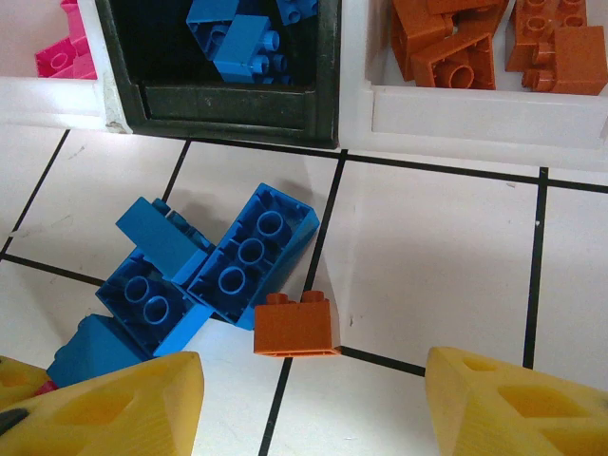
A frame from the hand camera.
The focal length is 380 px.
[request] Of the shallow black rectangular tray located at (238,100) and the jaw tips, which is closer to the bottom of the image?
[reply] The jaw tips.
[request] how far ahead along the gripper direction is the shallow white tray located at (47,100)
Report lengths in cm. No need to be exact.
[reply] 16 cm.
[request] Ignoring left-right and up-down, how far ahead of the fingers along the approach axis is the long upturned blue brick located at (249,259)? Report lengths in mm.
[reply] 87 mm.
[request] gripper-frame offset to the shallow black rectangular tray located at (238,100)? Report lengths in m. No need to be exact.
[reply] Left: 0.03 m, up: 0.05 m and forward: 0.13 m.
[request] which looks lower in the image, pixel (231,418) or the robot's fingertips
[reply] Pixel (231,418).
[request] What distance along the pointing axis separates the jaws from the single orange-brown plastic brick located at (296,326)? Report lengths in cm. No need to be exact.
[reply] 5 cm.
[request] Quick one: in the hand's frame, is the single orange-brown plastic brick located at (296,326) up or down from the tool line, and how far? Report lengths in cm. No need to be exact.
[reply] Down: 3 cm.
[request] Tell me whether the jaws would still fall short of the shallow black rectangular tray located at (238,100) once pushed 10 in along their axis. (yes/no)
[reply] No.
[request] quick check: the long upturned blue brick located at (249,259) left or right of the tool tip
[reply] Left.
